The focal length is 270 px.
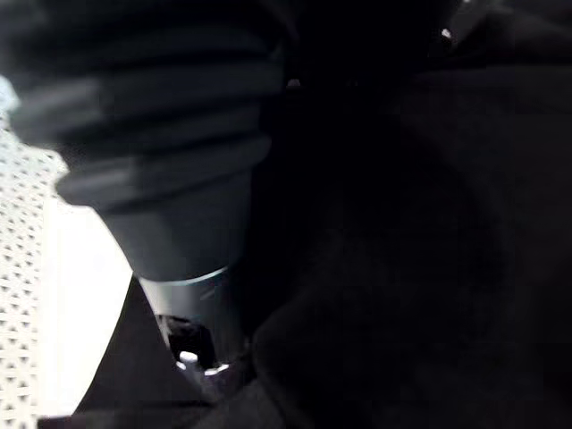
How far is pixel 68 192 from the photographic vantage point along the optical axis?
0.05 metres

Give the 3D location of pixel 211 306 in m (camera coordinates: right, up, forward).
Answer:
(-0.016, -0.019, 0.063)

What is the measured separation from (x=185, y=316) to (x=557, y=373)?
0.09m

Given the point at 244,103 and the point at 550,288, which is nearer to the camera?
the point at 244,103

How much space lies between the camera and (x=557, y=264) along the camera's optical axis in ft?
0.24

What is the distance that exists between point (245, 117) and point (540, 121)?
9.8 cm

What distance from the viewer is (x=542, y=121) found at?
0.09m

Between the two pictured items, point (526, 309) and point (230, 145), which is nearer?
point (230, 145)

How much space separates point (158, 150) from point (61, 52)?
0.054ft

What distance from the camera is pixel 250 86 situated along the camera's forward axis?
0.05 metres

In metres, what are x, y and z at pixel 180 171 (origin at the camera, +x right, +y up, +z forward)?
(-0.017, 0.009, 0.046)

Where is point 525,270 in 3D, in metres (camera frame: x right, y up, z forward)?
(0.069, -0.013, 0.074)

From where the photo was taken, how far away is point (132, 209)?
1.90 inches

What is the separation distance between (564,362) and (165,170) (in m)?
0.10

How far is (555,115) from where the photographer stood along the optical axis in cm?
8.5

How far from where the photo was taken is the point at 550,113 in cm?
8.5

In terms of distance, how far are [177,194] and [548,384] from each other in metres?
0.10

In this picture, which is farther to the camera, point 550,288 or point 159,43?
point 550,288

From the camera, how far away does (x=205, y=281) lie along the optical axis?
60mm

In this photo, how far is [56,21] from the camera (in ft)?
0.10
